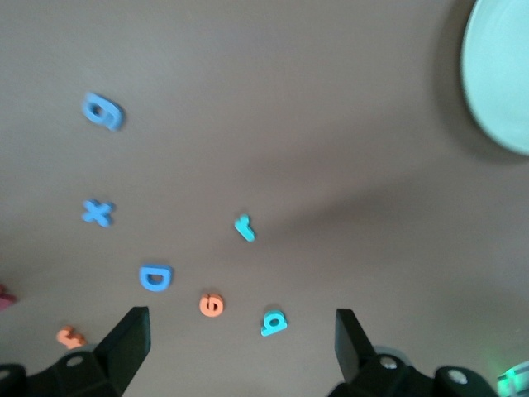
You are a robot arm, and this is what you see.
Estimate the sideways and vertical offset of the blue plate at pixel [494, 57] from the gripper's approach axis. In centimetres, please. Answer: 22.5 cm to the right, 17.6 cm up
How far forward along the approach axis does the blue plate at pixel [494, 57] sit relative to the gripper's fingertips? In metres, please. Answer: 0.152 m
